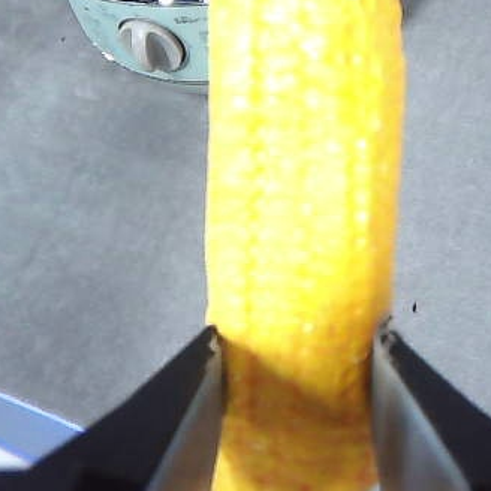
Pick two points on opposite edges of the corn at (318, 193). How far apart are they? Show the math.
Physical size ≈ 3.5 cm
Edge pixels: (207, 191), (397, 195)
Size in pixels = √((397 - 207)² + (195 - 191)²) = 190 px
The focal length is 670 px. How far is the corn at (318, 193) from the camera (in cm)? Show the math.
Depth = focal length × physical size / size in pixels = 670 × 3.5 / 190 = 12.3 cm
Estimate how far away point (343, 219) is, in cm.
11.8
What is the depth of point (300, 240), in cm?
11.9
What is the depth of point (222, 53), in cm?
11.9
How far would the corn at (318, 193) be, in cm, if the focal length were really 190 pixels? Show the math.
Depth = focal length × physical size / size in pixels = 190 × 3.5 / 190 = 3.5 cm
